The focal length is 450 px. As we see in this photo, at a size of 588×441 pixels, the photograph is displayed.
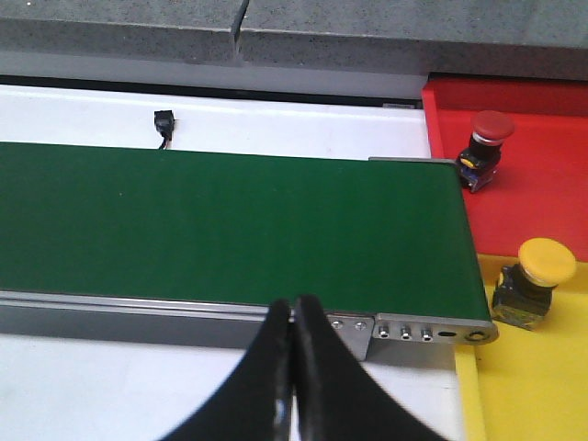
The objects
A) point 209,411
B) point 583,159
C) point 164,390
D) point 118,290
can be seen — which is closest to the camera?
point 209,411

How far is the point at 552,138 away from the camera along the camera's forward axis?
0.516 metres

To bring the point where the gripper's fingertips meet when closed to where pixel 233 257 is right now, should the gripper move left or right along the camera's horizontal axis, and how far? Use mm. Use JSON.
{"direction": "left", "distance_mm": 45}

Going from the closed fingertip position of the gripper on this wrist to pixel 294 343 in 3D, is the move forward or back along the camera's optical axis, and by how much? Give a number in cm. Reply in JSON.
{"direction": "back", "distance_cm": 2.7}

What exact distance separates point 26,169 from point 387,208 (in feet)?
1.010

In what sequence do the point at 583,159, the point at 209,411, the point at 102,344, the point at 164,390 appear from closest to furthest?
1. the point at 209,411
2. the point at 164,390
3. the point at 102,344
4. the point at 583,159

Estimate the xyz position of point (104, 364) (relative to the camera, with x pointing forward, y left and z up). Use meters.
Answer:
(0.352, 0.144, -0.119)

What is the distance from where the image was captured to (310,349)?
0.087 meters

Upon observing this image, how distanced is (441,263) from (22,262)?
0.994ft

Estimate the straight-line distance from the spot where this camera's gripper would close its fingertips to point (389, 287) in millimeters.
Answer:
211

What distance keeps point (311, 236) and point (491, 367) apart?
0.553ft

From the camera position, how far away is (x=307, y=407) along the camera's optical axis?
7.5 centimetres

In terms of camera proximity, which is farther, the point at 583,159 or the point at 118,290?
the point at 583,159

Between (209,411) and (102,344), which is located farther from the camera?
(102,344)

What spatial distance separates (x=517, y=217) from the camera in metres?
0.441

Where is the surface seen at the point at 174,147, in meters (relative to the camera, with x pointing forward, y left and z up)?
(0.513, 0.133, 0.070)

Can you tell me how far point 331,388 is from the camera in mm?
73

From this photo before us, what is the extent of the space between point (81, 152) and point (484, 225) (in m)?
0.378

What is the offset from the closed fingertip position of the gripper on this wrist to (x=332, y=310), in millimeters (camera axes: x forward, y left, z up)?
(187, -24, -36)

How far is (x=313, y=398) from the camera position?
7.2 centimetres

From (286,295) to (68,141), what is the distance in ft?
1.155

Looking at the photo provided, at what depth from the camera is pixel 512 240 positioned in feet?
1.389

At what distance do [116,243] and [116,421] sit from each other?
0.127m

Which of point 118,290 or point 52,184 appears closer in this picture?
point 118,290

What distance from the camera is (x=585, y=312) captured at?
37.6 centimetres

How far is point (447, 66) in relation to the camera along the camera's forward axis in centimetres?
50.1

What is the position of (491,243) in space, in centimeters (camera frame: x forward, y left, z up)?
(42.1, -18.5, -3.2)
